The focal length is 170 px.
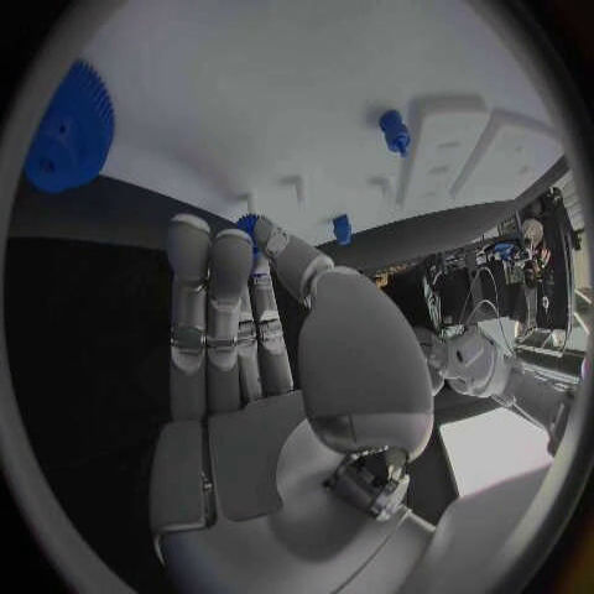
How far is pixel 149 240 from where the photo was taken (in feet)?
0.48

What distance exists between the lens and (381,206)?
0.16m

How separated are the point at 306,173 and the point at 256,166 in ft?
0.12

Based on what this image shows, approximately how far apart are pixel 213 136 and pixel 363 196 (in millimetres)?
137

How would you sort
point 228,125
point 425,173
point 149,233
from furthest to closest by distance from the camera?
point 149,233 > point 425,173 > point 228,125

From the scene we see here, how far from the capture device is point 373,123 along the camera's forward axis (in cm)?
7.0

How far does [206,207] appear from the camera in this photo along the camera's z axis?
0.396 feet

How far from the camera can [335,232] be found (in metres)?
0.18

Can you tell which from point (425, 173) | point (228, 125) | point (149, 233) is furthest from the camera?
point (149, 233)

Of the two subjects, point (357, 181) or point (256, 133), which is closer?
point (256, 133)

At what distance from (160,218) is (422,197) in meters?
0.27

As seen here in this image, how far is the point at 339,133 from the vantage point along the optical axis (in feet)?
0.26

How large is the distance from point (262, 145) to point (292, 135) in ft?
0.06

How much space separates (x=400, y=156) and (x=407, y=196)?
5.4cm

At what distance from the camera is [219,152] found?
77 millimetres

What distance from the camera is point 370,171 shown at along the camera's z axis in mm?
110

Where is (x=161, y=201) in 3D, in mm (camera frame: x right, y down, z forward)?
(-109, -63, 104)

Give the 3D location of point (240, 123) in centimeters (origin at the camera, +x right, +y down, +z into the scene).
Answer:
(-2.6, -7.0, 6.4)

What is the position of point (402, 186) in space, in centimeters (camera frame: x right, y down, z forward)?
(10.4, -8.3, 12.3)

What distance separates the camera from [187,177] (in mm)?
86

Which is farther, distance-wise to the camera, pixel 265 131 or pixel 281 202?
pixel 281 202

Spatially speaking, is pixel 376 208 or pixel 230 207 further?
pixel 376 208

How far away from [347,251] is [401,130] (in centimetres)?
29.8
